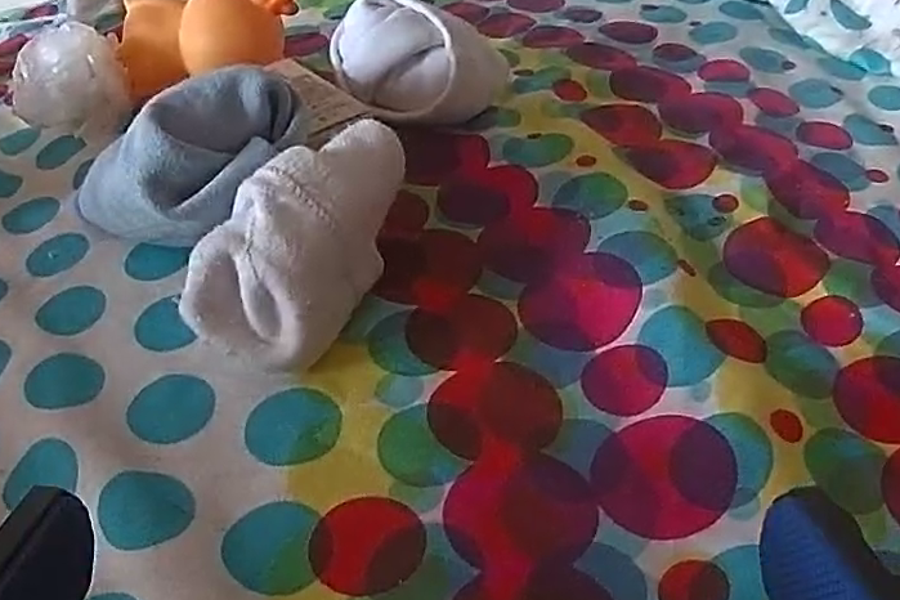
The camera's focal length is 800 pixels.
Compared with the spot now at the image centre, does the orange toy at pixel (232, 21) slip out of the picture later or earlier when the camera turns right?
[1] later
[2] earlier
[2] earlier
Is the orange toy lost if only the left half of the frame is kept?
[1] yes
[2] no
[2] no
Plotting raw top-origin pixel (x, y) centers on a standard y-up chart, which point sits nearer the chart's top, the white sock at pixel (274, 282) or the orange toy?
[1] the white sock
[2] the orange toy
[1] the white sock
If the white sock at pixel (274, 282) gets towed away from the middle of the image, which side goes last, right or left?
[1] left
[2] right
[2] right
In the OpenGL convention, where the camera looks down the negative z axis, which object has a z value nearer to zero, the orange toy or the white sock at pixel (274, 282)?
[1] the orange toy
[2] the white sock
[2] the white sock
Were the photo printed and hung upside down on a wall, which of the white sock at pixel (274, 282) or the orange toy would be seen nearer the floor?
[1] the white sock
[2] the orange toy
[2] the orange toy
